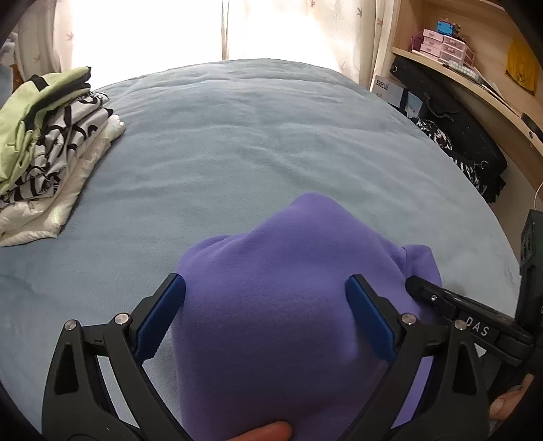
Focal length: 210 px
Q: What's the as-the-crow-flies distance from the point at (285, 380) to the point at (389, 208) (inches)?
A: 11.1 inches.
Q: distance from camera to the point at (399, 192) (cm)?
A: 30.7 centimetres.
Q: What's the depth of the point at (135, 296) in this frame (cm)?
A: 16.5 centimetres.
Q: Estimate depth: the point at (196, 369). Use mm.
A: 87 millimetres.
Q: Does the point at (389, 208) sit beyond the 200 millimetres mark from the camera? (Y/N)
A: Y.
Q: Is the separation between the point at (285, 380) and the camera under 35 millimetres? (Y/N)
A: N.
